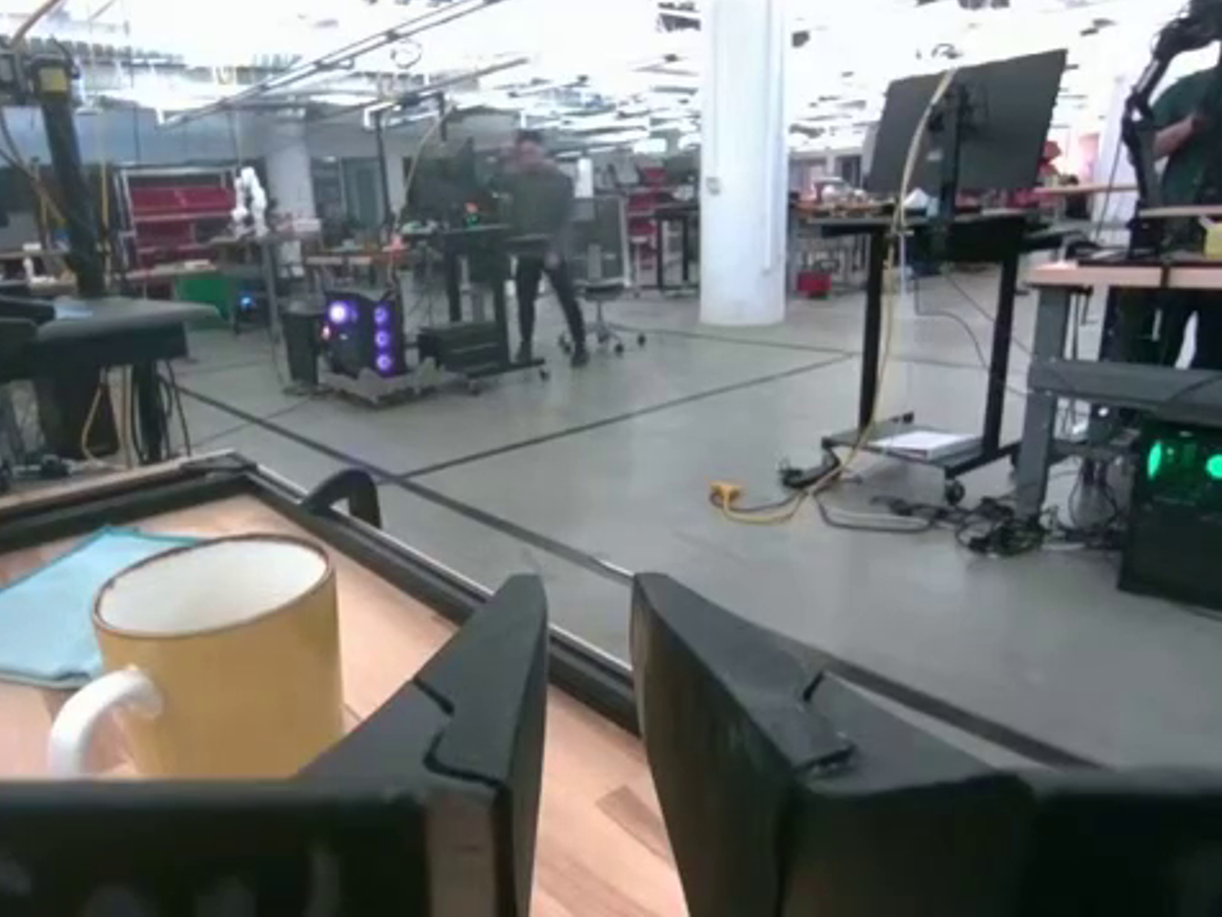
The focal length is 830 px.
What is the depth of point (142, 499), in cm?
76.6
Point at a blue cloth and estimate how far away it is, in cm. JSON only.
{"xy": [16, 635], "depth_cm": 53.6}
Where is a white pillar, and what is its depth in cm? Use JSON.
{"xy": [745, 132], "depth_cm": 501.0}
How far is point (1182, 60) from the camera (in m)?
2.485
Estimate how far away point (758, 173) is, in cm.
506.3
